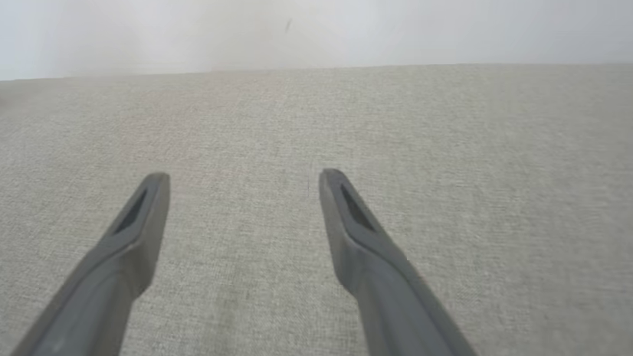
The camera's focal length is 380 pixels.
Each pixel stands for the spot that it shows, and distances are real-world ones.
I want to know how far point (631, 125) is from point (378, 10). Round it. 30 cm
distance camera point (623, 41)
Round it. 46 cm
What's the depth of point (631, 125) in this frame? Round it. 25 cm
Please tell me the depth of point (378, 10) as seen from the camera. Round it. 47 cm
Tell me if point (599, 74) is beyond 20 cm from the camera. yes
